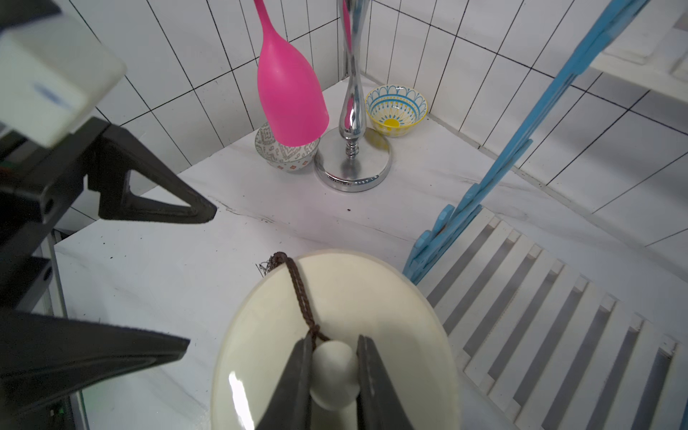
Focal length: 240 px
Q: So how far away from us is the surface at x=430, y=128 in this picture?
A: approx. 52.0 cm
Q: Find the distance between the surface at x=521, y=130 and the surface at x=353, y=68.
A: approx. 23.2 cm
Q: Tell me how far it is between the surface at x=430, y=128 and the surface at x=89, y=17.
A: approx. 57.8 cm
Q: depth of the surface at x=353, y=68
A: approx. 33.6 cm
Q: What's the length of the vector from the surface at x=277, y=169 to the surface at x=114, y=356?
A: approx. 40.5 cm
